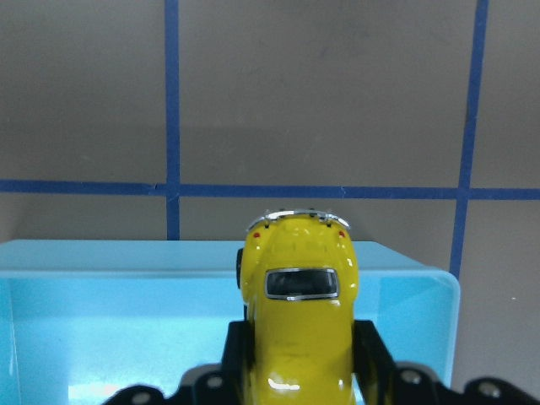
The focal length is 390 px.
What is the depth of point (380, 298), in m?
0.334
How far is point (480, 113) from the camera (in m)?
0.320
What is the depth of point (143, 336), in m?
0.324
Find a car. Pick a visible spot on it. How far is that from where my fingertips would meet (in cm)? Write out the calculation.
Where the fingertips would meet: at (300, 343), depth ≈ 16.0 cm
Car: at (297, 263), depth ≈ 14.3 cm
Ahead = object depth - fingertip depth = 14.3 - 16.0 = -1.7 cm
Right of the fingertips ≈ -0.2 cm
Down from the fingertips ≈ -3.5 cm
Total distance = sqrt(ahead^2 + right^2 + down^2) = sqrt((-1.7)^2 + (-0.2)^2 + (-3.5)^2) = 3.9 cm
